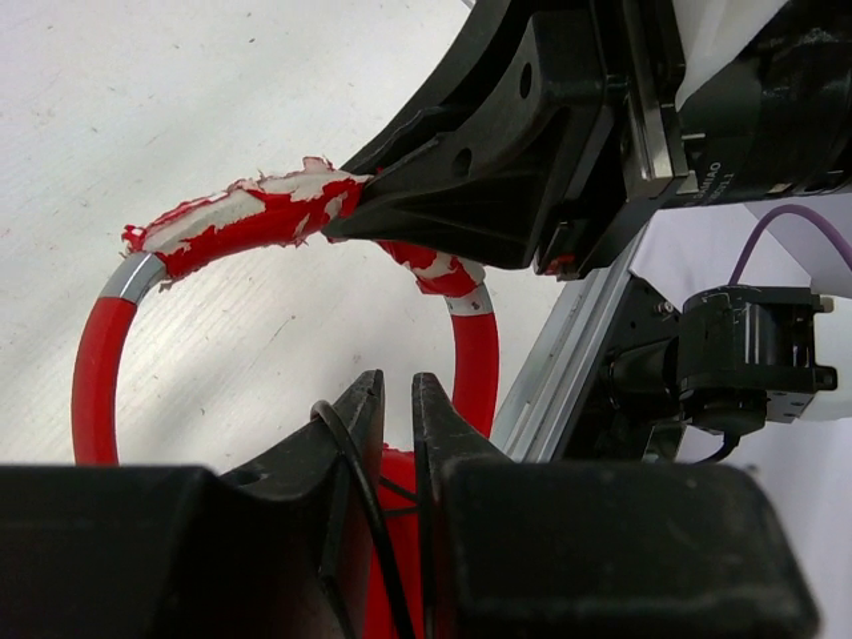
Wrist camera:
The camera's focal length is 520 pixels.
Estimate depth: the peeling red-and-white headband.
Approx. 0.154 m
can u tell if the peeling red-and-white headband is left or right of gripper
Left
